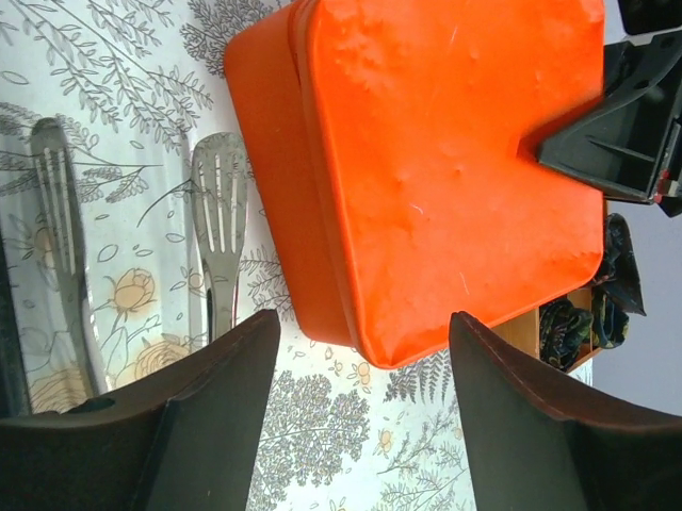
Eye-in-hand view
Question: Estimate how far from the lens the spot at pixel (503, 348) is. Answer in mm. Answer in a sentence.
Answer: The camera is separated from the spot at pixel (503, 348) by 107 mm.

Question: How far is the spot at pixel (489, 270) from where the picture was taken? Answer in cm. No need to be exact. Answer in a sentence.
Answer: The distance from the camera to the spot at pixel (489, 270) is 26 cm.

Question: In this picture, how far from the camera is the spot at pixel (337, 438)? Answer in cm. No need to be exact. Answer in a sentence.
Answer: The spot at pixel (337, 438) appears at a camera distance of 30 cm.

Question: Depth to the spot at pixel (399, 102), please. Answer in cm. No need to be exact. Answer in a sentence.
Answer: From where the picture was taken, the spot at pixel (399, 102) is about 21 cm away.

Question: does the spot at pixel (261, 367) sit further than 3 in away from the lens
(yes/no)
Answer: Yes

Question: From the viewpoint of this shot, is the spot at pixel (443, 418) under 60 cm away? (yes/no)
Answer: Yes

